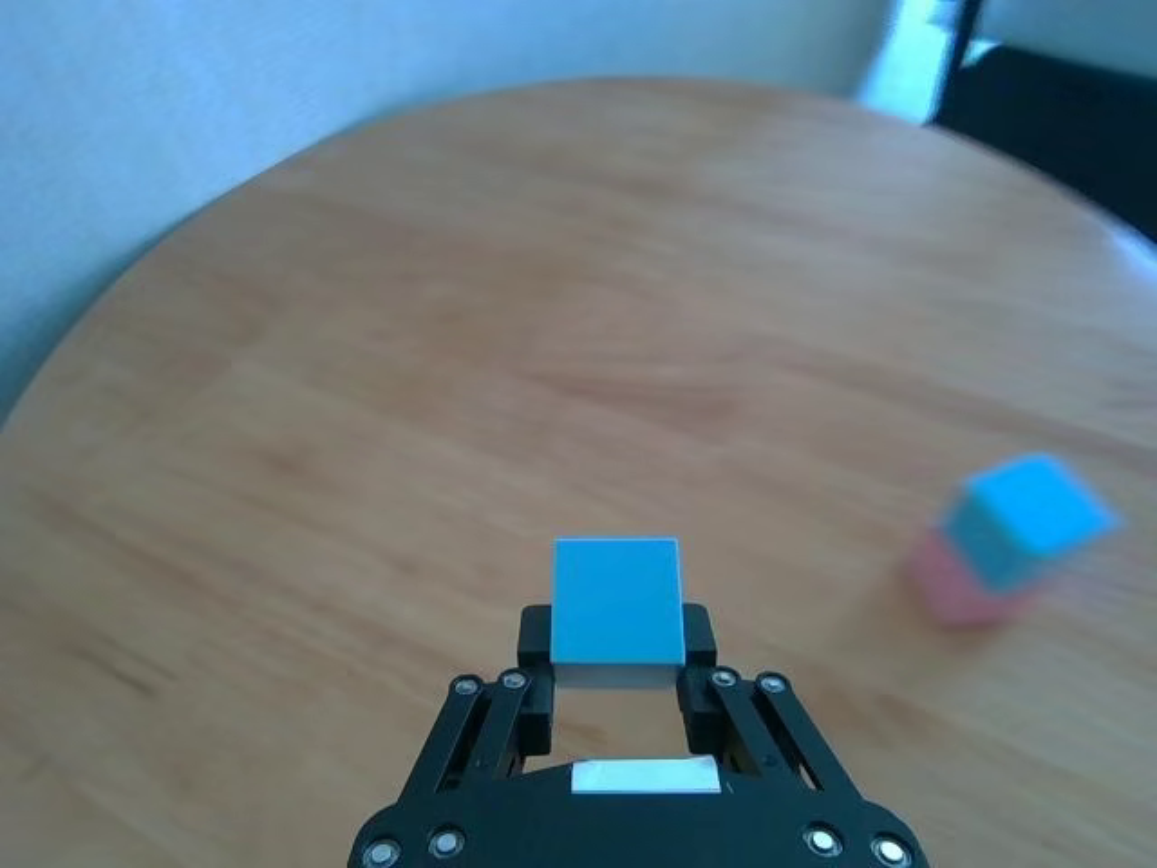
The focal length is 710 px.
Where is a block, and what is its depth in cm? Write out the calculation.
Location: (617, 613)
Endpoints: (618, 537), (618, 686)
Size in pixels = 686 - 537 = 149 px
True size: about 3.4 cm
Distance = focal length * true size / size in pixels = 710 * 3.4 / 149 = 16.2 cm
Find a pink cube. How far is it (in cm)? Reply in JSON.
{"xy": [959, 597], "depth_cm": 25.1}
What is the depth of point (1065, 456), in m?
0.30
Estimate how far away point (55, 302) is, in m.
0.41
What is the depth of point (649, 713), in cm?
24.7
